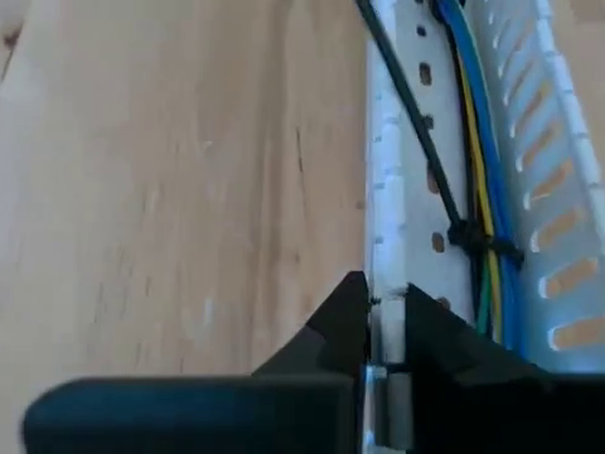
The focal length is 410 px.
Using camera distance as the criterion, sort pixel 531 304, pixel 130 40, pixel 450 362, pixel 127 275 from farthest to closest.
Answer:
pixel 130 40 → pixel 127 275 → pixel 531 304 → pixel 450 362

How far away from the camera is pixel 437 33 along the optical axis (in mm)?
179

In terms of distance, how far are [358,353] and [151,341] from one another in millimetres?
93

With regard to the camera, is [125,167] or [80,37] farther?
[80,37]

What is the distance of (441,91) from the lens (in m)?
0.164

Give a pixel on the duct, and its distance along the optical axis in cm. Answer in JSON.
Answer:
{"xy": [376, 284], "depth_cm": 9.2}

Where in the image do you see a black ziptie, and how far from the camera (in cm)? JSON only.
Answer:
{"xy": [475, 240], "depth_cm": 13.2}

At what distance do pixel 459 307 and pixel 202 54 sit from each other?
154mm

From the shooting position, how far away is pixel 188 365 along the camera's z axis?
13.1cm

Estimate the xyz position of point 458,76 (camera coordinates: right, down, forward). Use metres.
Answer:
(0.066, -0.064, 0.168)

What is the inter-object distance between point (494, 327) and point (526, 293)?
0.016 meters

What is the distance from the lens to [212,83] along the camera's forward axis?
0.181m

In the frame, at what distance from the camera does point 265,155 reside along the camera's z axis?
0.161 meters

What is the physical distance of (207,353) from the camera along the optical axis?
0.431 ft

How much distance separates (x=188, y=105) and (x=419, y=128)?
9.7 cm

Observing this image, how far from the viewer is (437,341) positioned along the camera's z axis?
67 mm

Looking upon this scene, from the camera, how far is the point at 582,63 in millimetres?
166

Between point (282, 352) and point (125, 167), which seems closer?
point (282, 352)

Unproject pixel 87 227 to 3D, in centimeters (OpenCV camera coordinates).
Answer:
(-7.9, 0.0, 15.7)
